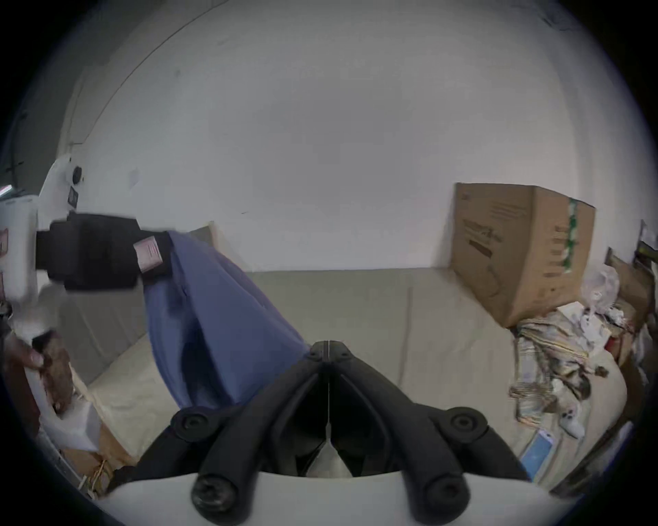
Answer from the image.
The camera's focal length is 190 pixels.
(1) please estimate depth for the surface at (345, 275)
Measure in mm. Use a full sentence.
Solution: The camera is separated from the surface at (345, 275) by 1059 millimetres.
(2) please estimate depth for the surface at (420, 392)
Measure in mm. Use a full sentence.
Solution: The camera is separated from the surface at (420, 392) by 364 millimetres.
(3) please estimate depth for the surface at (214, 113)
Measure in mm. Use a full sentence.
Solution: The camera is separated from the surface at (214, 113) by 892 millimetres.
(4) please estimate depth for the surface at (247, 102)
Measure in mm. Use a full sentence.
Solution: The camera is separated from the surface at (247, 102) by 856 millimetres.
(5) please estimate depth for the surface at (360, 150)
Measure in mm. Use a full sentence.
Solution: The camera is separated from the surface at (360, 150) by 898 millimetres.
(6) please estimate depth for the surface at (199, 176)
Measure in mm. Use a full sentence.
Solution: The camera is separated from the surface at (199, 176) by 1068 millimetres.
